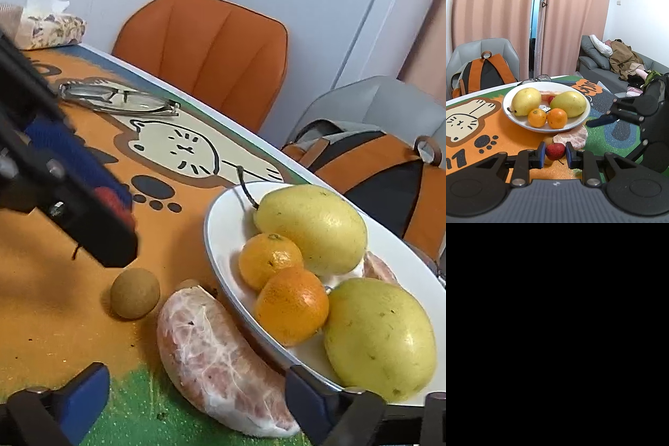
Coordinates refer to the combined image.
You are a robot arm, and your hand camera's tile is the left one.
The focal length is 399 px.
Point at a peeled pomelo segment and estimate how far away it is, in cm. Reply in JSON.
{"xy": [218, 365], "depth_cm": 17.7}
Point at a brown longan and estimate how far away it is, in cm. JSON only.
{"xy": [135, 293], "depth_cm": 19.9}
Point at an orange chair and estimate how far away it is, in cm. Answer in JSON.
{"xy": [207, 50], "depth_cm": 99.4}
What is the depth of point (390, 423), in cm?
8.1
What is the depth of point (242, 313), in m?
0.183
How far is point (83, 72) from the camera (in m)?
0.502
